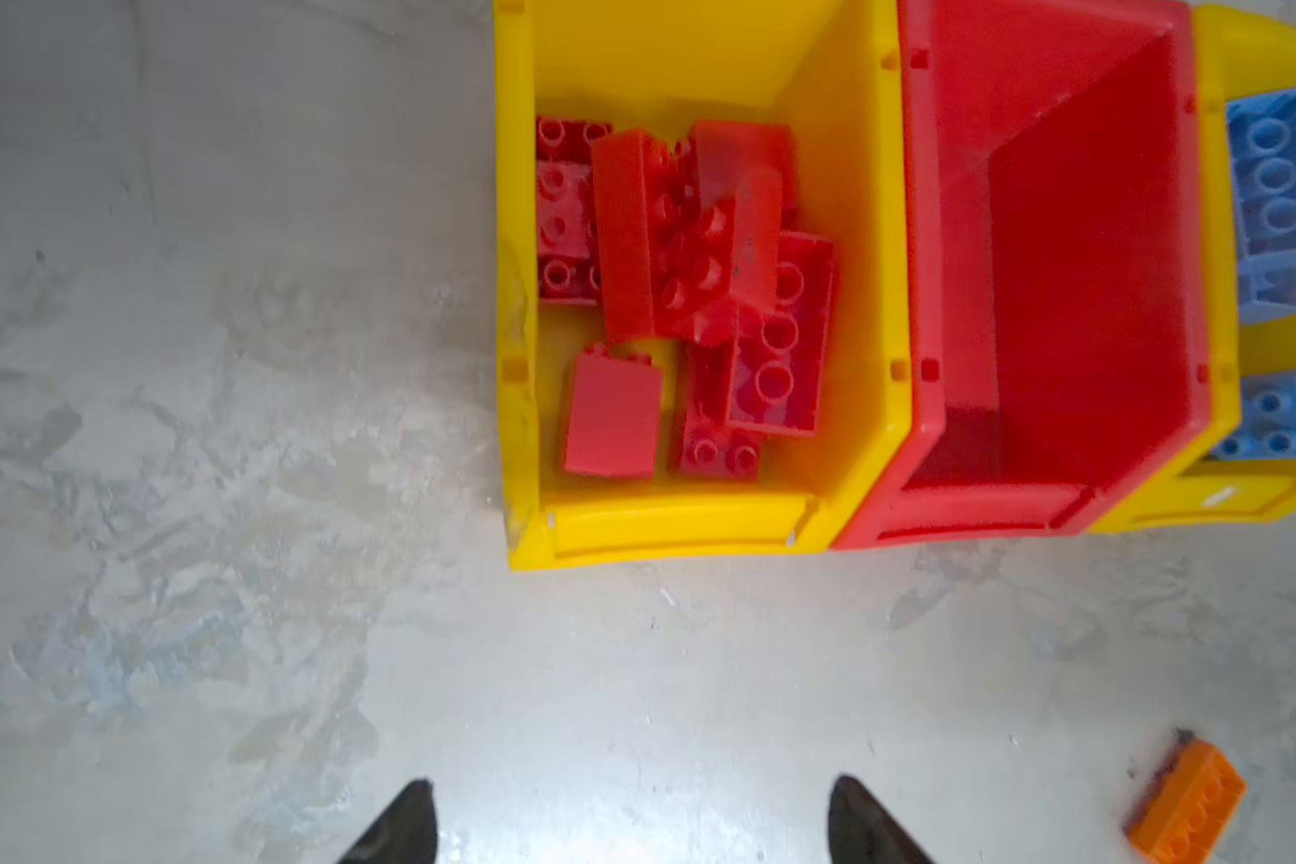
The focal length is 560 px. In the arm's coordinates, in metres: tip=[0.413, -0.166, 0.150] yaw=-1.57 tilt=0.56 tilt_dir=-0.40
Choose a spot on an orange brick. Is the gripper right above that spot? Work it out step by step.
Orange brick: at (1176, 834)
Where the gripper would land: (556, 635)
Gap right in the picture ≈ 0.304 m
Gap up in the picture ≈ -0.103 m
Picture right, in the arm's axes = (cos(yaw), sin(yaw)) = (cos(-1.57), sin(-1.57)) = (0.001, -1.000)
Picture up, in the arm's axes = (-sin(yaw), cos(yaw)) = (1.000, 0.001)
Move = gap right * picture right + gap up * picture up = 0.304 * (0.001, -1.000) + (-0.103) * (1.000, 0.001) = (-0.103, -0.304) m
New position = tip + move = (0.413, -0.166) + (-0.103, -0.304) = (0.310, -0.470) m
Length of the move = sqrt((-0.103)^2 + (-0.304)^2) = 0.321 m
Lined up (within 0.02 m)? 0.321 >= 0.02, so no
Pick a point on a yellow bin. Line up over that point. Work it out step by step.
Yellow bin: at (654, 62)
Where the gripper would land: (556, 635)
Gap right in the picture ≈ 0.029 m
Gap up in the picture ≈ 0.194 m
Picture right, in the arm's axes = (cos(yaw), sin(yaw)) = (cos(-1.57), sin(-1.57)) = (0.001, -1.000)
Picture up, in the arm's axes = (-sin(yaw), cos(yaw)) = (1.000, 0.001)
Move = gap right * picture right + gap up * picture up = 0.029 * (0.001, -1.000) + 0.194 * (1.000, 0.001) = (0.194, -0.029) m
New position = tip + move = (0.413, -0.166) + (0.194, -0.029) = (0.607, -0.195) m
Length of the move = sqrt(0.194^2 + (-0.029)^2) = 0.196 m
Lined up already (within 0.02 m)? 0.196 >= 0.02, so no
